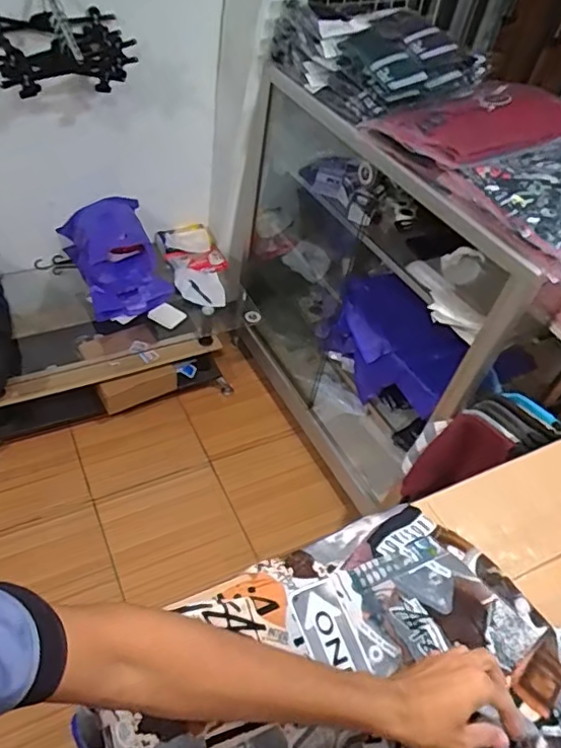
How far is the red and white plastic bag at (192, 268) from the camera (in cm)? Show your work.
Opposite edges: (183, 226), (213, 310)
Physical size ≈ 30.2 cm
Size in the image = √((213 − 183)² + (310 − 226)²) = 89 px
Focal length ≈ 560 px
Distance from the camera = focal length × physical size ÷ size in the image = 560 × 30.2 ÷ 89 = 190.0 cm
